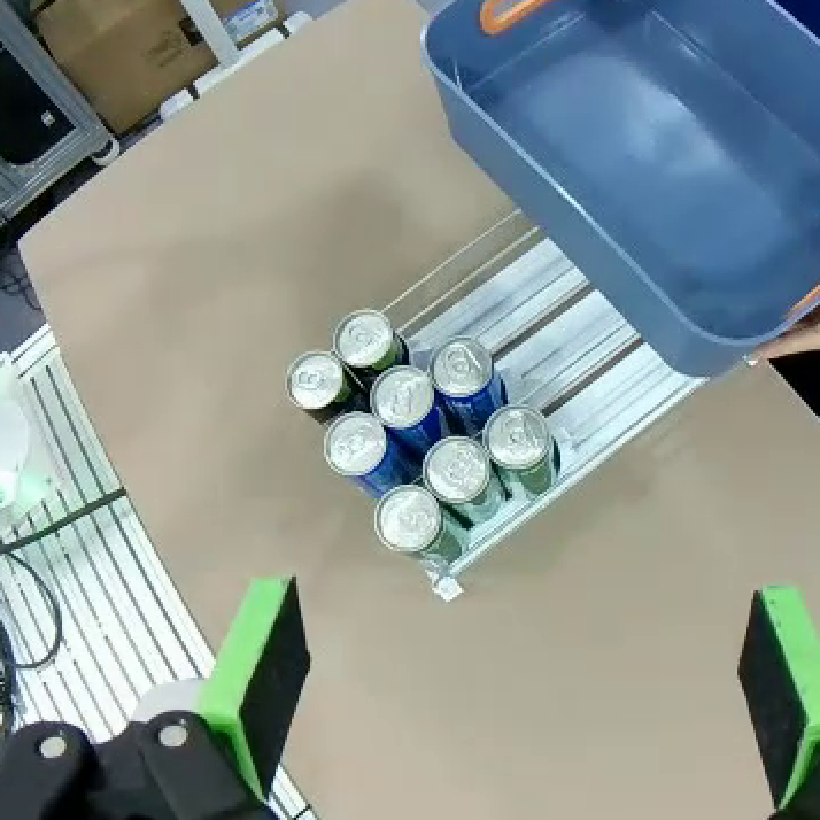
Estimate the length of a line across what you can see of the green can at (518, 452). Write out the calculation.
Real size ≈ 4.7 cm
Edge pixels: (494, 465), (550, 437)
Size in the image = sqrt((550 - 494)^2 + (465 - 437)^2) = 63 px
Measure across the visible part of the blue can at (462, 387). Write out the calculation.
Real size ≈ 4.7 cm
Edge pixels: (441, 398), (494, 372)
Size in the image = sqrt((494 - 441)^2 + (398 - 372)^2) = 59 px
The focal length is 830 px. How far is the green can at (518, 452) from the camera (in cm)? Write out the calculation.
Distance from the camera = focal length * real size / size in the image = 830 * 4.7 / 63 = 61.9 cm
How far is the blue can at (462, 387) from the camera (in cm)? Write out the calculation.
Distance from the camera = focal length * real size / size in the image = 830 * 4.7 / 59 = 66.1 cm
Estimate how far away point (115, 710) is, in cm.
85.5
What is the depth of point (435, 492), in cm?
62.9
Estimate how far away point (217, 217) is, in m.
0.902
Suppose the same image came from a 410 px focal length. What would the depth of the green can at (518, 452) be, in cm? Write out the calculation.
Distance from the camera = focal length * real size / size in the image = 410 * 4.7 / 63 = 30.6 cm
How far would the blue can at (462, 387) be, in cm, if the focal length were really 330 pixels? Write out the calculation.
Distance from the camera = focal length * real size / size in the image = 330 * 4.7 / 59 = 26.3 cm
